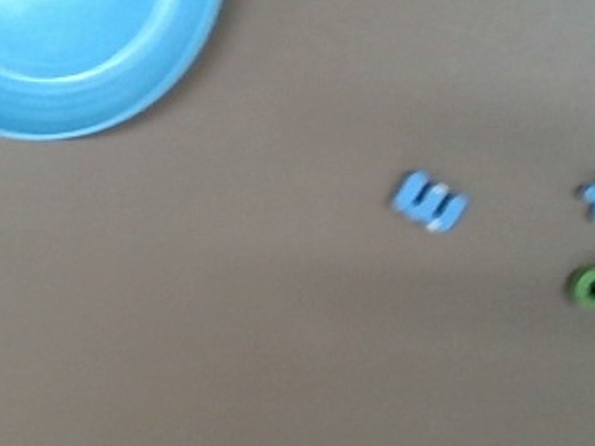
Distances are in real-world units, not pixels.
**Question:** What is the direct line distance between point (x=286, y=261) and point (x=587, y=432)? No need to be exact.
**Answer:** 22 cm

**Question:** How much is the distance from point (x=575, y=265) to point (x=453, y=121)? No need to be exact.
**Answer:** 12 cm

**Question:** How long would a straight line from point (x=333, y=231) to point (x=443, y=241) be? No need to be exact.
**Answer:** 7 cm

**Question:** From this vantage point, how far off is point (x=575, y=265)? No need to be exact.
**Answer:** 48 cm

